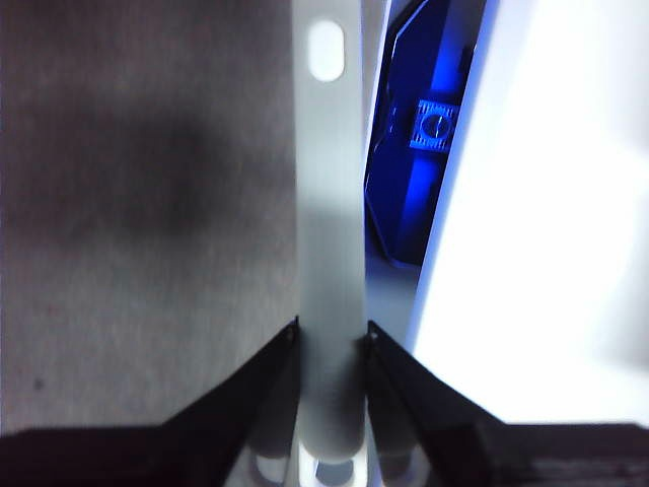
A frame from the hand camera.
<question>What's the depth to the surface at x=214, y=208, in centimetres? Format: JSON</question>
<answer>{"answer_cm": 22.6}</answer>
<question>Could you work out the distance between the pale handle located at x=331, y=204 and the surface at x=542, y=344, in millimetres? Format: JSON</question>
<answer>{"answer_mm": 178}</answer>
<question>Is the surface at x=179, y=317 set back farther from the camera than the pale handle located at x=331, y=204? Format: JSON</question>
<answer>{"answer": true}</answer>
